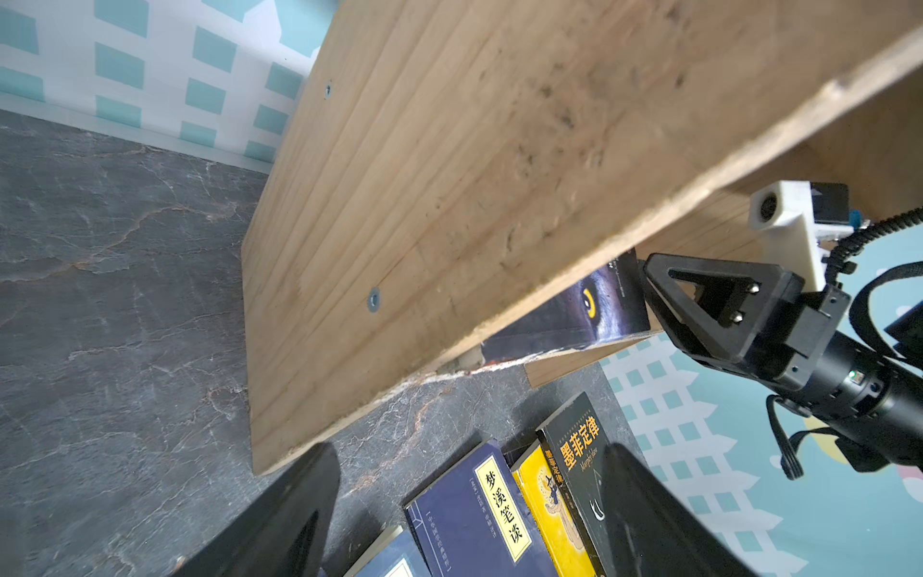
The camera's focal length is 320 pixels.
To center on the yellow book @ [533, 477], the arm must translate right.
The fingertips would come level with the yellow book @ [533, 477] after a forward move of 19 centimeters.
